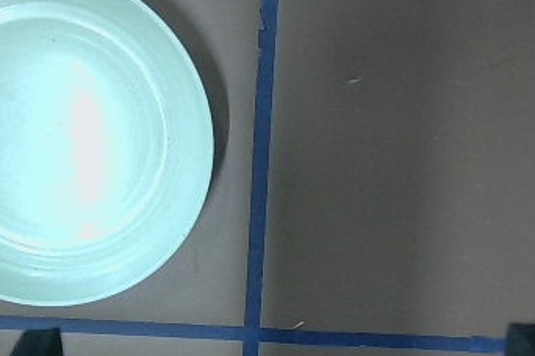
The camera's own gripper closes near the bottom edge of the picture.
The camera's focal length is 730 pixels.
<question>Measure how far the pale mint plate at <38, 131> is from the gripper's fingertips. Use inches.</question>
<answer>11.7 in</answer>
